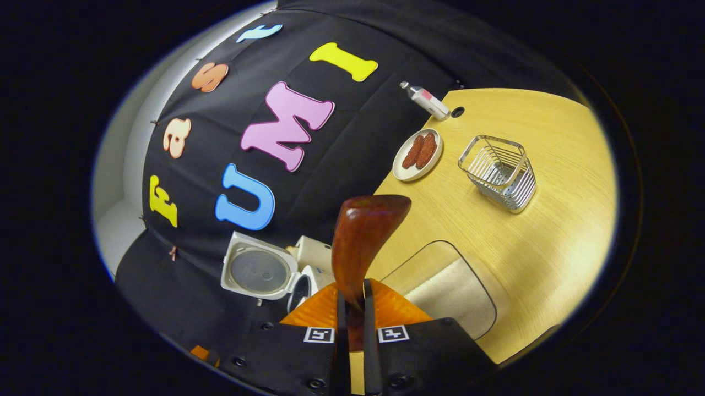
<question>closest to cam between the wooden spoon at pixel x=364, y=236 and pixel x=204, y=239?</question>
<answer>The wooden spoon at pixel x=364, y=236</answer>
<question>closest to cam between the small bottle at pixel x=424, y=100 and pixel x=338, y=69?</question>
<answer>The small bottle at pixel x=424, y=100</answer>
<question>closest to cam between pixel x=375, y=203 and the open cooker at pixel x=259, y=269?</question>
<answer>Pixel x=375, y=203</answer>
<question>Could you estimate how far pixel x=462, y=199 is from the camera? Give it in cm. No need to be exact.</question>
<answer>About 31 centimetres</answer>
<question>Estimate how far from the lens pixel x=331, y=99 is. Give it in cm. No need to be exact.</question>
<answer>About 60 centimetres</answer>
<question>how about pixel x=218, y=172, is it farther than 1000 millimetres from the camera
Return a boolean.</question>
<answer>False</answer>
